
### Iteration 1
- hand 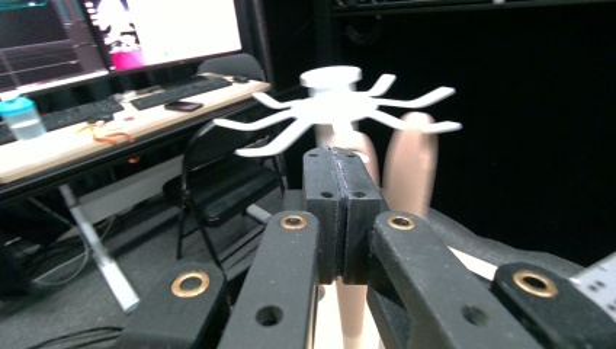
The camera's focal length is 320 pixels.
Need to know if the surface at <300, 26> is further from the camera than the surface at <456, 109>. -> Yes.

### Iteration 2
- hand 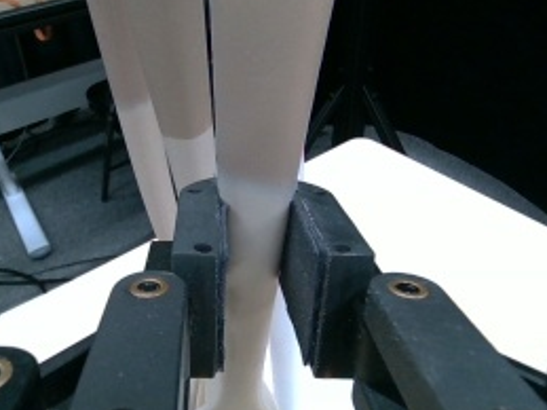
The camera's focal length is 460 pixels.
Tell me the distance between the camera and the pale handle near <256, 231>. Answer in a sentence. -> Relative to the camera, the pale handle near <256, 231> sits at a depth of 0.10m.
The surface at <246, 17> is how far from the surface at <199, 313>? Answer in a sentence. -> A straight line from the surface at <199, 313> to the surface at <246, 17> would be 0.05m long.
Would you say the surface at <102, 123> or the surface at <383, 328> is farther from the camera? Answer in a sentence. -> Of the surface at <102, 123> and the surface at <383, 328>, the one farther from the camera is the surface at <102, 123>.
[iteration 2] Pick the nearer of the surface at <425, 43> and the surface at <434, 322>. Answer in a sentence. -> Depth-wise, of the surface at <425, 43> and the surface at <434, 322>, the nearer is the surface at <434, 322>.
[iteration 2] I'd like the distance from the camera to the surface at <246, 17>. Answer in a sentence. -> The surface at <246, 17> has a depth from the camera of 0.07m.
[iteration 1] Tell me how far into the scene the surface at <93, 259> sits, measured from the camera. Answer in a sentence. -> The surface at <93, 259> is at a depth of 1.60m.
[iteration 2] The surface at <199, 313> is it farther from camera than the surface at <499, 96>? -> No.
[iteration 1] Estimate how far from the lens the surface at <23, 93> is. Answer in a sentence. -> From where the picture was taken, the surface at <23, 93> is about 1.19m away.
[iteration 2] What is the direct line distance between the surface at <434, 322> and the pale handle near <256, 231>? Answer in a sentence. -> Between the surface at <434, 322> and the pale handle near <256, 231>, the distance is 0.04m.
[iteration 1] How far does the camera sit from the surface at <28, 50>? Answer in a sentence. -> The surface at <28, 50> appears at a camera distance of 1.16m.
